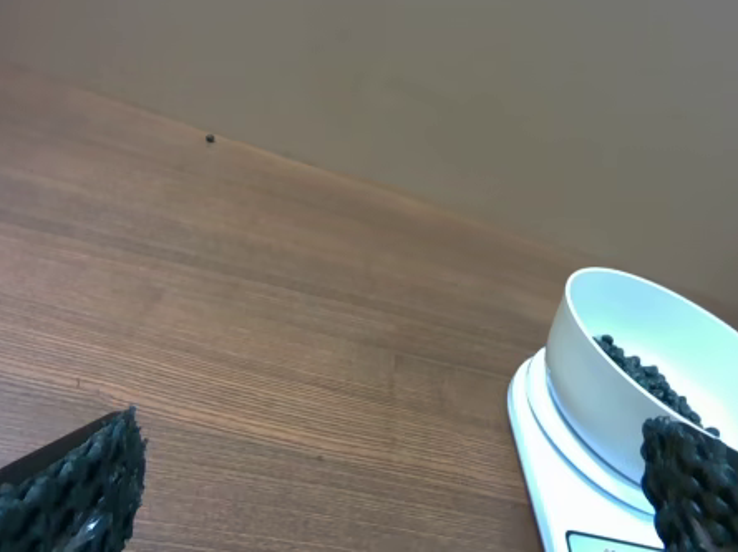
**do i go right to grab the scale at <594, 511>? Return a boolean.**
True

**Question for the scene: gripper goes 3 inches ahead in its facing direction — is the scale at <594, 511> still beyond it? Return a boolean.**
True

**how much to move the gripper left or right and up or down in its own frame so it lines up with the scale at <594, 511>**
4.1 inches right; 7.3 inches down

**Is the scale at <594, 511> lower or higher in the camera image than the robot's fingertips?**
Lower

